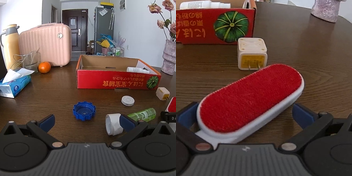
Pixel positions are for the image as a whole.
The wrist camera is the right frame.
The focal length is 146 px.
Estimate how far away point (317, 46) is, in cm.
29.6
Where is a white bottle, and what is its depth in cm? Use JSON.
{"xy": [204, 4], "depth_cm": 23.9}
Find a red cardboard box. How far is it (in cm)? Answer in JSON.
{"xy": [183, 29], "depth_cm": 23.6}
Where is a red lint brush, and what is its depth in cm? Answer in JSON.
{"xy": [250, 97], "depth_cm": 12.8}
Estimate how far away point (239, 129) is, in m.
0.11
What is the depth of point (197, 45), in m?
0.26
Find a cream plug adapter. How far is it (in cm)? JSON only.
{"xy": [251, 53], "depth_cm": 19.5}
